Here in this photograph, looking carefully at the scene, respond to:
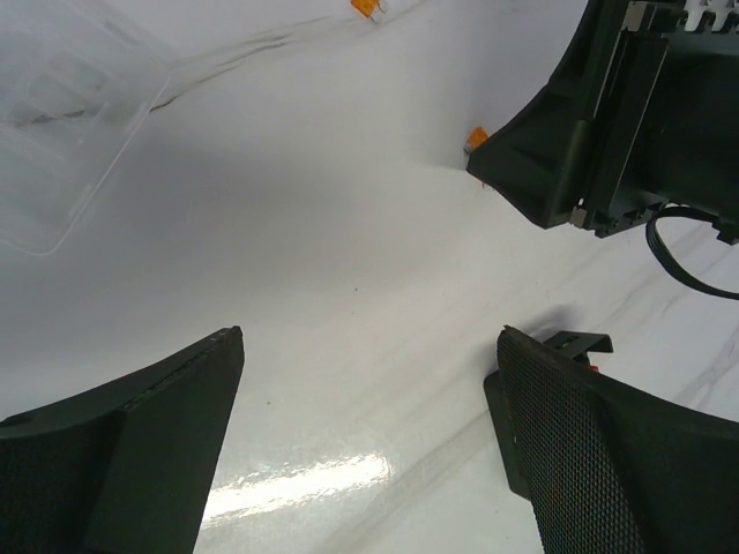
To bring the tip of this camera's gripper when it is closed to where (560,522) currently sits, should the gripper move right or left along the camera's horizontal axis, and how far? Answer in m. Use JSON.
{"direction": "right", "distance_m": 0.050}

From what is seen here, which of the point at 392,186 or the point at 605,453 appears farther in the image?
the point at 392,186

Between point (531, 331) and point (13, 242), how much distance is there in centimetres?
28.4

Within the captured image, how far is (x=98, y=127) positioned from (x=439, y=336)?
0.20m

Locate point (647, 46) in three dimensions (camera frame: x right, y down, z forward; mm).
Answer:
(100, -84, 162)

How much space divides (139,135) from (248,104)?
51 mm

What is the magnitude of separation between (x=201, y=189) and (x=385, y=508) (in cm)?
19.1

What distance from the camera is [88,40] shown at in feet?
0.59

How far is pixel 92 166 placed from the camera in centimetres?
18.0

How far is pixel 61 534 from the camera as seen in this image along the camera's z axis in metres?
0.07

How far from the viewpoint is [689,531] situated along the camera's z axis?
2.49 inches

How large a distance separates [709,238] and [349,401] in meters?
0.40

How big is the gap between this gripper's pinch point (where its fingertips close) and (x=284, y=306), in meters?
0.08

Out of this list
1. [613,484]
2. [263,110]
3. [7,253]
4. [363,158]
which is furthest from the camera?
[363,158]

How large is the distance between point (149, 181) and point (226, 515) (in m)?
0.15

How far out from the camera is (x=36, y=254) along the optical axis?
0.561ft

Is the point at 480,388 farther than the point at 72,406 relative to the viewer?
Yes

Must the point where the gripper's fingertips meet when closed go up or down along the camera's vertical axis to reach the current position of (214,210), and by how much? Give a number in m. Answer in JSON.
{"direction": "up", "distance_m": 0.049}

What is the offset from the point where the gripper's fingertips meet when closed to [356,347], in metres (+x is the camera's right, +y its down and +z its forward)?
(-0.001, 0.018, 0.089)

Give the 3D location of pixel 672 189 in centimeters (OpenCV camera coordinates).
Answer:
(12.2, -3.6, 18.0)

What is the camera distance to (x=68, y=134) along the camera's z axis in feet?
0.58

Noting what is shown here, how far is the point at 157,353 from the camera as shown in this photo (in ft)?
0.63

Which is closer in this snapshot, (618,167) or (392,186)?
(618,167)

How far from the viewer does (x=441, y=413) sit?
266mm

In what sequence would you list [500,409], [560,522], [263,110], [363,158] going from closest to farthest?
[560,522]
[263,110]
[363,158]
[500,409]

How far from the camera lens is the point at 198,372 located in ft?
0.37

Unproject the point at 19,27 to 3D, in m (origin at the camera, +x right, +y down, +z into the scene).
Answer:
(-0.132, -0.095, 0.169)
